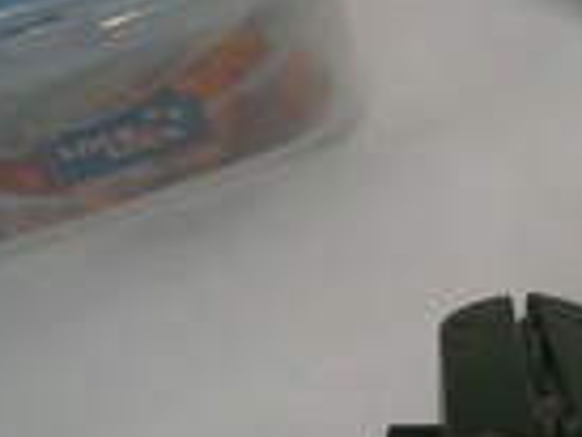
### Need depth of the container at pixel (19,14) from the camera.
17.8 centimetres

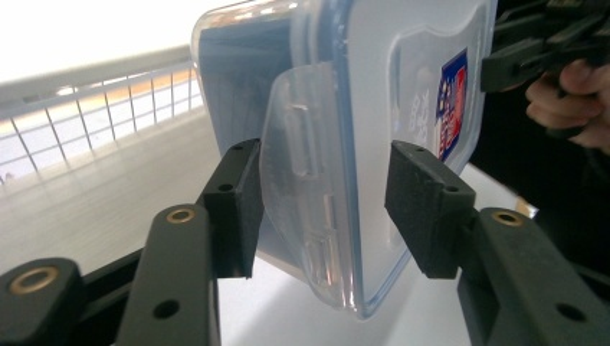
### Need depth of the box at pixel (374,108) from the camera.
12.4 centimetres

